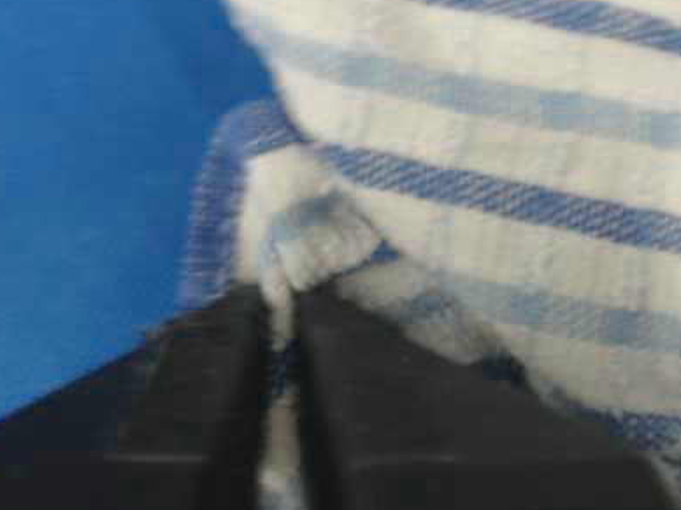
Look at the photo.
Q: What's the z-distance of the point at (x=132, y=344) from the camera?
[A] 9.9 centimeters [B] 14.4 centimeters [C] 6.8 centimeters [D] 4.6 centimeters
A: [B] 14.4 centimeters
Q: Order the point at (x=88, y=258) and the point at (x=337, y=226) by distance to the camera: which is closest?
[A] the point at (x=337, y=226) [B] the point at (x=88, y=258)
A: [A] the point at (x=337, y=226)
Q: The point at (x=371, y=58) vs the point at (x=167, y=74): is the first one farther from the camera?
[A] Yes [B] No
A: [B] No
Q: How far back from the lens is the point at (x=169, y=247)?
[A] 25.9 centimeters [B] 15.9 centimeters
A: [B] 15.9 centimeters
